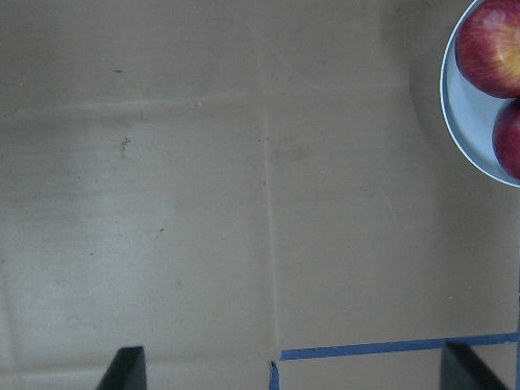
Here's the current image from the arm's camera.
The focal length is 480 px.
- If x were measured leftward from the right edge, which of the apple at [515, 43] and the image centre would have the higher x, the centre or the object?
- the centre
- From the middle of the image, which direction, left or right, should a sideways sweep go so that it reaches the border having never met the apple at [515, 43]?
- left
